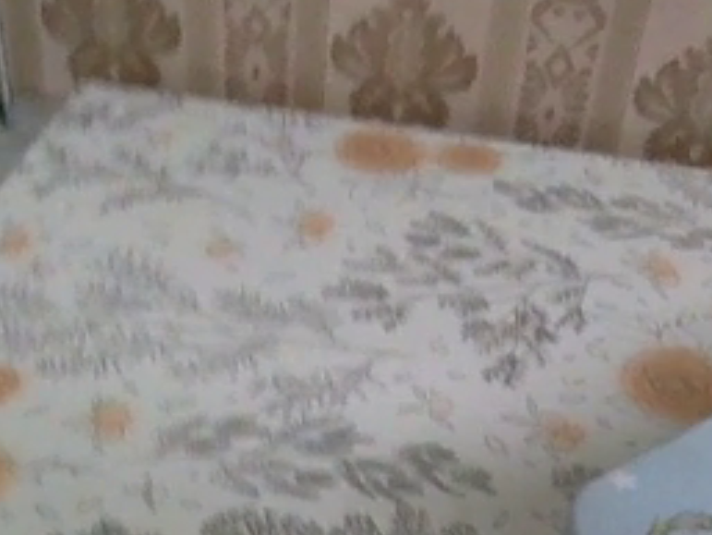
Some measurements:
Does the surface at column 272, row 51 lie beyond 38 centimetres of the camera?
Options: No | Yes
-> Yes
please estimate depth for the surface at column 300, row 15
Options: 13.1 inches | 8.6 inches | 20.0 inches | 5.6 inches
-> 20.0 inches
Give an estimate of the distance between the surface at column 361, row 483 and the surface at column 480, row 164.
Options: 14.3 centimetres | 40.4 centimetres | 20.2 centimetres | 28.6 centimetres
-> 20.2 centimetres
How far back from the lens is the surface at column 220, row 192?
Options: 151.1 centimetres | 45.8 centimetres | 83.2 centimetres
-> 45.8 centimetres
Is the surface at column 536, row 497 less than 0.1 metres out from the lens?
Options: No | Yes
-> No
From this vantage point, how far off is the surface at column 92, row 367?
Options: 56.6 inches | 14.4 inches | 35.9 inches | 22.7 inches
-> 14.4 inches
